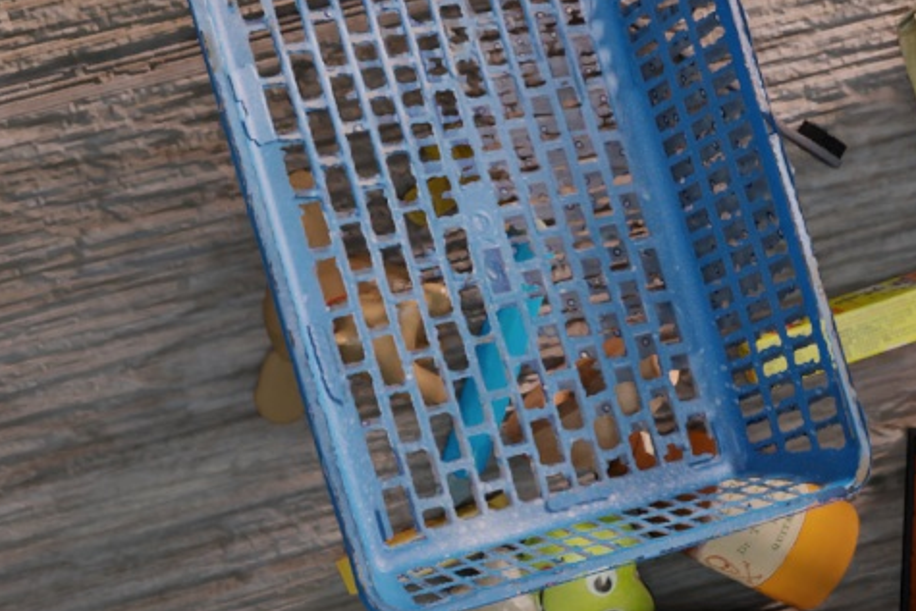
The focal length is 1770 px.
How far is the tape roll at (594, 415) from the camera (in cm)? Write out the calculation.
Edges: (498, 432), (684, 432)
Actual span ≈ 9.8 cm
Span in the image = 684 - 498 = 186 px
Distance from the camera = focal length · actual span / span in the image = 1770 · 9.8 / 186 = 93.3 cm
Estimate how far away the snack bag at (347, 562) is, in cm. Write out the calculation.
Edges: (338, 572), (507, 502)
Actual span ≈ 10.1 cm
Span in the image = √((507 - 338)² + (572 - 502)²) = 183 px
Distance from the camera = focal length · actual span / span in the image = 1770 · 10.1 / 183 = 97.7 cm
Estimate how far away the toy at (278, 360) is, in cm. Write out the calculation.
Edges: (299, 167), (299, 420)
Actual span ≈ 12.8 cm
Span in the image = 420 - 167 = 253 px
Distance from the camera = focal length · actual span / span in the image = 1770 · 12.8 / 253 = 89.5 cm
